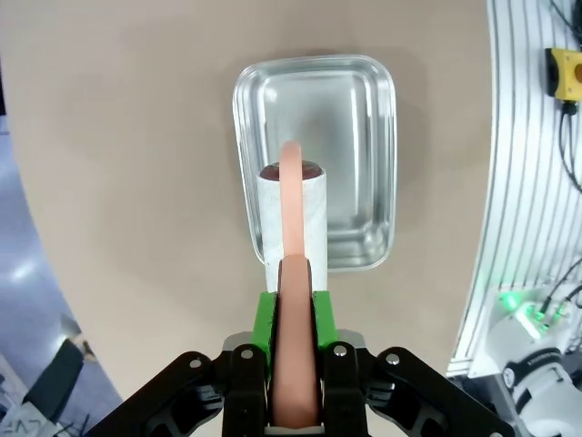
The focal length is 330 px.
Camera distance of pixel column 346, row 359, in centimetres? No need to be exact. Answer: approx. 10 cm
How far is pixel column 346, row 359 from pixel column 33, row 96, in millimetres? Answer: approx. 453 mm
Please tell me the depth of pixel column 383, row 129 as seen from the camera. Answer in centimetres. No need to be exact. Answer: approx. 26 cm
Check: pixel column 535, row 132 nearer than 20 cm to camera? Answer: no
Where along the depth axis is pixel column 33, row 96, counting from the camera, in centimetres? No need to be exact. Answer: approx. 31 cm
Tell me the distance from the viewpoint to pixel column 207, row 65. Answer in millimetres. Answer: approx. 287 mm
